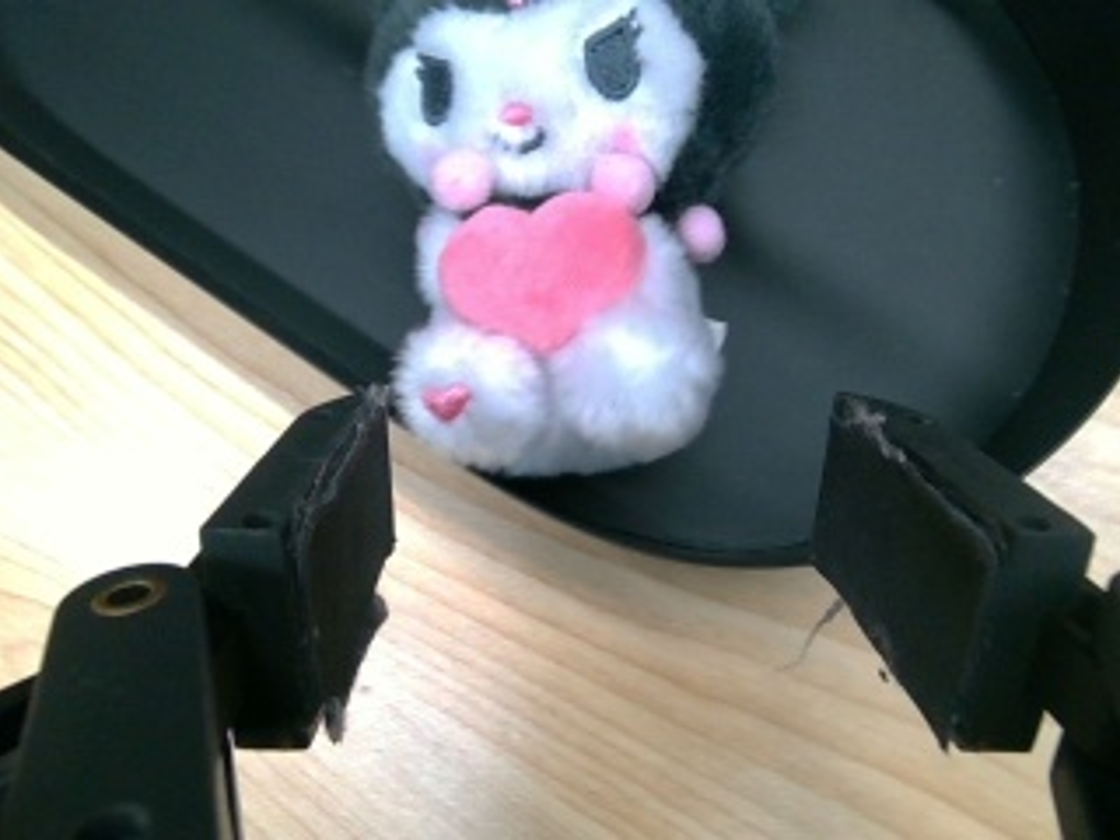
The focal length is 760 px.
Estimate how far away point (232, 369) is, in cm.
17.1
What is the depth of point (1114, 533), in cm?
15.2
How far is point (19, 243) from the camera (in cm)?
18.0
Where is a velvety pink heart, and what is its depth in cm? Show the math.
Location: (544, 267)
Endpoints: (467, 321), (615, 203)
Apparent size = sqrt((615 - 467)^2 + (321 - 203)^2) = 189 px
Real size ≈ 2.9 cm
Distance from the camera = focal length * real size / apparent size = 760 * 2.9 / 189 = 11.7 cm
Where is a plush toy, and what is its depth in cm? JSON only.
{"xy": [575, 106], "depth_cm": 12.2}
